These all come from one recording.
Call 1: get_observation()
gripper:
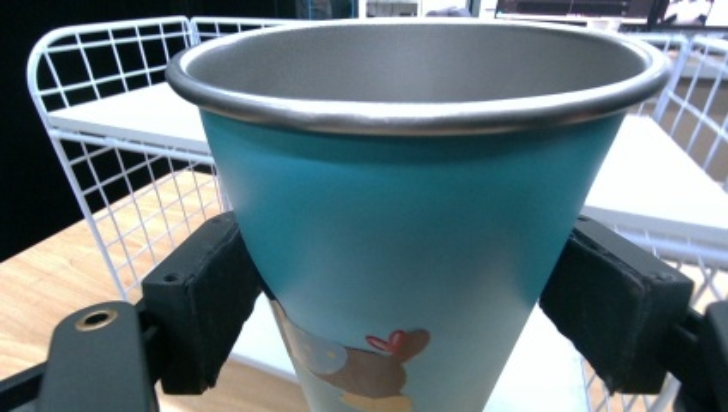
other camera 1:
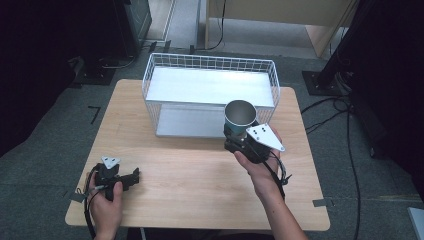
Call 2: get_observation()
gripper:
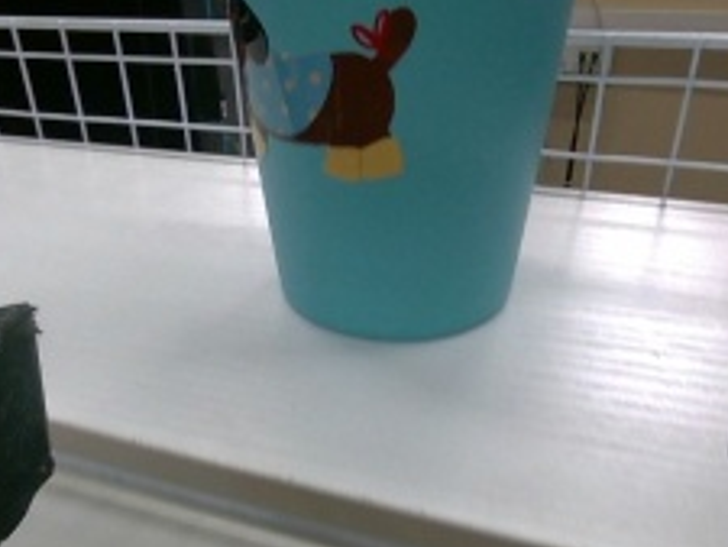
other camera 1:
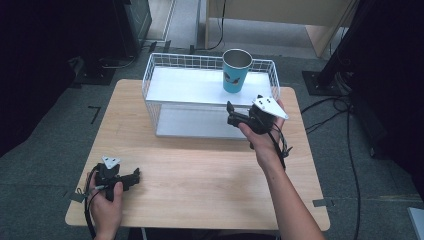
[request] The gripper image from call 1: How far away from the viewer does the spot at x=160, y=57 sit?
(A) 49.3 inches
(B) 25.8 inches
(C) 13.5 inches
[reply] (A) 49.3 inches
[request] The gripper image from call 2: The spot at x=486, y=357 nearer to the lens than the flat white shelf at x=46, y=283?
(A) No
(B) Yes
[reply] (B) Yes
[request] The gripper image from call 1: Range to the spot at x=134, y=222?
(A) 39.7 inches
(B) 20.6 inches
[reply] (B) 20.6 inches
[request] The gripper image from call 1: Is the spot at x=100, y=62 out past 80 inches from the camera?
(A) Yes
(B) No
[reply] (B) No
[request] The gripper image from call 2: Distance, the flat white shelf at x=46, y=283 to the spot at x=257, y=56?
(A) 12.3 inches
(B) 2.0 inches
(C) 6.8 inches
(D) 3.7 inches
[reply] (D) 3.7 inches
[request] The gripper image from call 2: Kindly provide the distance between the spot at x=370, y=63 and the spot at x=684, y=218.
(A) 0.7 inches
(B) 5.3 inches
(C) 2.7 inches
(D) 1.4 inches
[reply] (B) 5.3 inches
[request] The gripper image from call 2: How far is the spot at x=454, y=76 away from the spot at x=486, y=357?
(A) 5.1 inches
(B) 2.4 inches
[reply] (B) 2.4 inches
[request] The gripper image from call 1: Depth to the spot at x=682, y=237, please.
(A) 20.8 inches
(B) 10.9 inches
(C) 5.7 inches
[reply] (C) 5.7 inches
